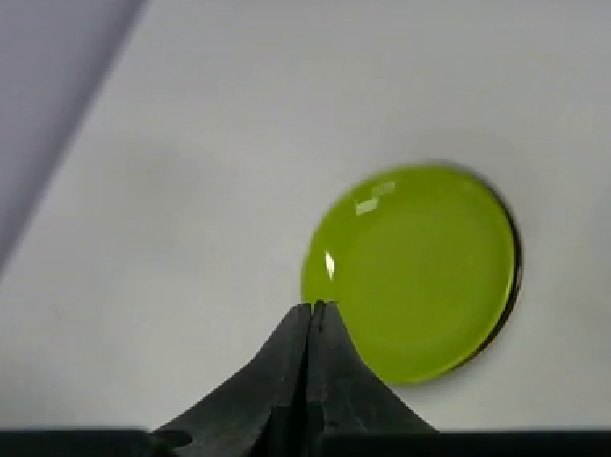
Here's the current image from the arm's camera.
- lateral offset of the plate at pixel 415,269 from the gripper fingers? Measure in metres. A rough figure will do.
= 0.06 to the right
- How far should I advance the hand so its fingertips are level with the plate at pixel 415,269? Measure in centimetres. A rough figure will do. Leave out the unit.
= 19
